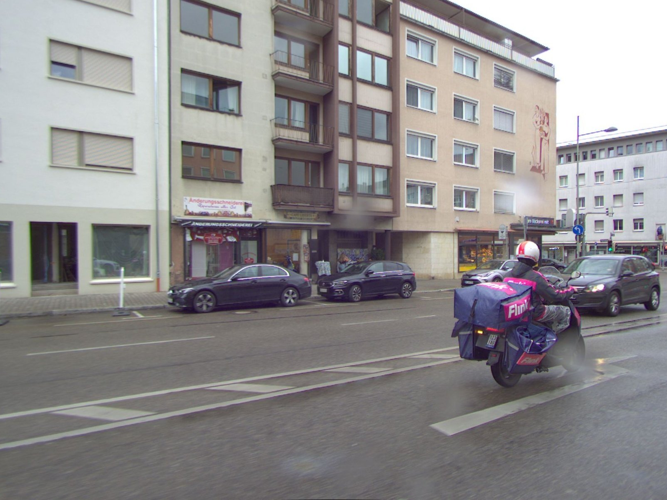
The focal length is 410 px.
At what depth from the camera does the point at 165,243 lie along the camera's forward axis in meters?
16.6

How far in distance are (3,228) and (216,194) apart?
742cm

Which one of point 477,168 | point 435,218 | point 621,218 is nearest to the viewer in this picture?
point 435,218

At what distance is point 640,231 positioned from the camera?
1911 inches

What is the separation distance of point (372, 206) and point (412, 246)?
469 cm

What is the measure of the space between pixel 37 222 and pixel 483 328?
16988mm

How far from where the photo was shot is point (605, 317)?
10.1m

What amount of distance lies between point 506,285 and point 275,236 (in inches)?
847

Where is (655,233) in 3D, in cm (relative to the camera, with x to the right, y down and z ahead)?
(3694, -184, 4697)

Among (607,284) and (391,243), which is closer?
(607,284)

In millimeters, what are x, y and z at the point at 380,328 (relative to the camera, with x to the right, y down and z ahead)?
(983, 1584, 8573)

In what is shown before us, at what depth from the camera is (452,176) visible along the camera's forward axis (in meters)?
26.1

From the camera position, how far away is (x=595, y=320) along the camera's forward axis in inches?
377

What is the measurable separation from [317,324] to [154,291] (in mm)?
9194

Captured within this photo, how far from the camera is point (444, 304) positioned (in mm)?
4101

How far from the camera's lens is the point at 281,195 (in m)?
18.9

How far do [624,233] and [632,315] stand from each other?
48.2 meters

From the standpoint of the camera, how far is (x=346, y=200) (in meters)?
21.3

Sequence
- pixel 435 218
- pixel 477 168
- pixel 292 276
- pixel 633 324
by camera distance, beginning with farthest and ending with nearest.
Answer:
pixel 477 168, pixel 435 218, pixel 292 276, pixel 633 324

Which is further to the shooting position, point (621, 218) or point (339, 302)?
point (621, 218)

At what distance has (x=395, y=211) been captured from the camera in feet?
74.4

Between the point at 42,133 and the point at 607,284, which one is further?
the point at 42,133

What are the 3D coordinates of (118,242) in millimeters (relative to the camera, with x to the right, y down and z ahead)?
(-8346, -269, 15969)
